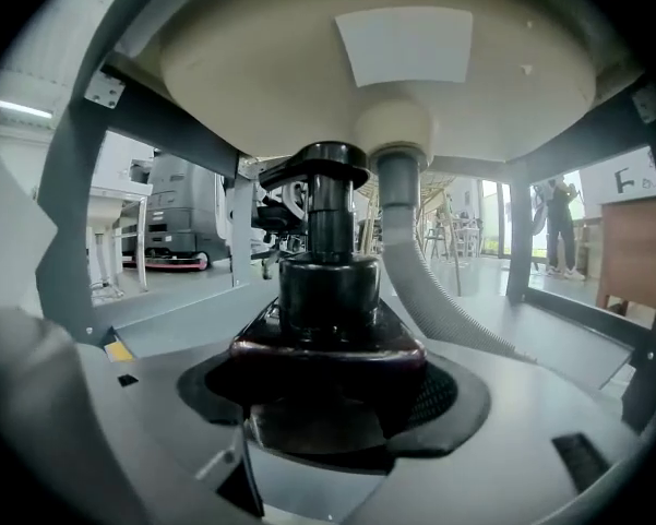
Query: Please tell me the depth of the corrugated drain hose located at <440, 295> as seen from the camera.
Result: ~10.7 cm
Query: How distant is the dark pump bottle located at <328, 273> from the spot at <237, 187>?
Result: ~36.9 cm
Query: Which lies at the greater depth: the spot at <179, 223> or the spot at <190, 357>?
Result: The spot at <179, 223>
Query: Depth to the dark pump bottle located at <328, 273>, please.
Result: ~6.7 cm
